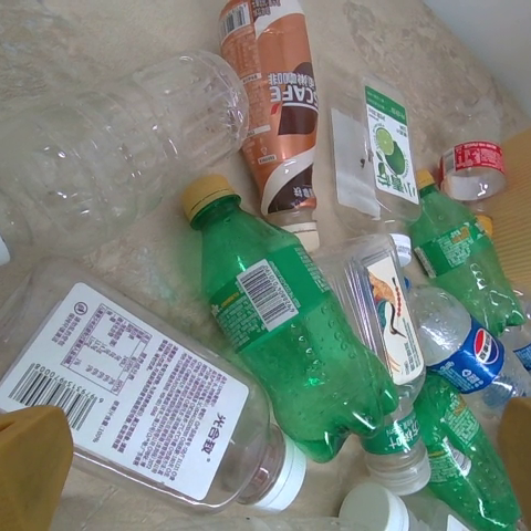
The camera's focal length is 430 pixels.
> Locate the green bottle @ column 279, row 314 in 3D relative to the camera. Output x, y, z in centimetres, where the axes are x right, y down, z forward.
(0.1, 2.5, 20.5)
